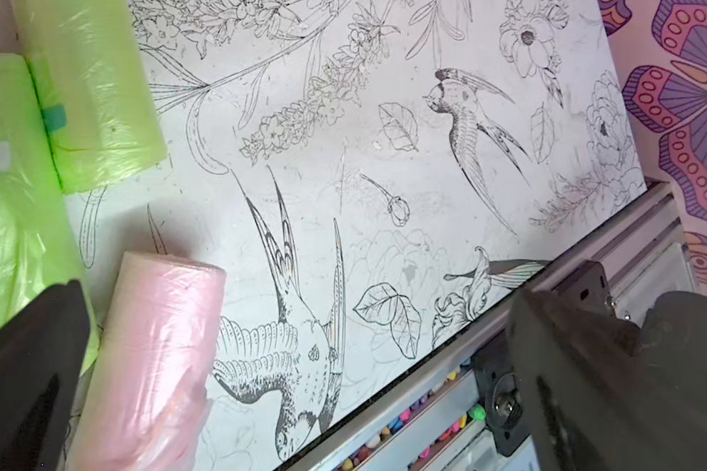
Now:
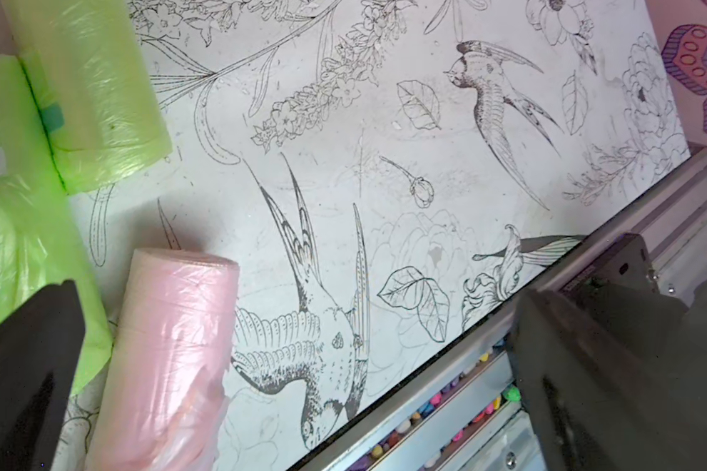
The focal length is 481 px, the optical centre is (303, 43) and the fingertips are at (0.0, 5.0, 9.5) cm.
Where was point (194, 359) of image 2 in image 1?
[180, 360]
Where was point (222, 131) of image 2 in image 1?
[212, 141]
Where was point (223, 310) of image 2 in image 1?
[210, 314]
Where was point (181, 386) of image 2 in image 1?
[167, 386]
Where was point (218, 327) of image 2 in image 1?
[205, 330]
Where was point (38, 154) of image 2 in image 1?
[39, 152]
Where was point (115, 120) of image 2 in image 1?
[115, 123]
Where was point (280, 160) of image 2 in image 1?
[266, 172]
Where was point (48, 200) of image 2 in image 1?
[47, 197]
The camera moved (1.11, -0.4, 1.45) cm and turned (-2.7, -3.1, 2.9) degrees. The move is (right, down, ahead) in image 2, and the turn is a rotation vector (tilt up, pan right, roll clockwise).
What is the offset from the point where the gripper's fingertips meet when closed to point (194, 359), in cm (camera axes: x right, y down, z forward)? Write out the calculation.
Match in image 1: (180, 360)
Lens distortion: small
Corrected for the turn = (180, 360) rotated by (2.7, 3.1, -2.9) degrees = (225, 330)
Disparity in x = 225 - 194 = 31 px
Pixels from centre = 225 - 303 = -78 px
Depth = (focal length * move right - pixels from centre * move ahead) / disparity = (481 * 1.11 - (-78) * 1.45) / 31 = (533.91 - (-113.1)) / 31 = 647.01 / 31 = 20.9 cm
Right of the camera ≈ -4.7 cm
Down from the camera ≈ 12.9 cm
Offset = (right, down, depth) - fingertips = (-4.7, 12.9, 20.9) - (0.0, 5.0, 9.5) = (-4.7, 7.9, 11.4) cm
Would closing now pinch that exact spot? no
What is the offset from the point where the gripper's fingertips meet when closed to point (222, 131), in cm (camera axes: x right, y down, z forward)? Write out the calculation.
Match in image 1: (212, 141)
Lens distortion: small
Corrected for the turn = (212, 141) rotated by (2.7, 3.1, -2.9) degrees = (244, 121)
Disparity in x = 244 - 222 = 22 px
Pixels from centre = 244 - 303 = -59 px
Depth = (focal length * move right - pixels from centre * move ahead) / disparity = (481 * 1.11 - (-59) * 1.45) / 22 = (533.91 - (-85.55)) / 22 = 619.46 / 22 = 28.2 cm
Right of the camera ≈ -4.7 cm
Down from the camera ≈ 4.8 cm
Offset = (right, down, depth) - fingertips = (-4.7, 4.8, 28.2) - (0.0, 5.0, 9.5) = (-4.7, -0.2, 18.7) cm
Would closing now pinch that exact spot? no
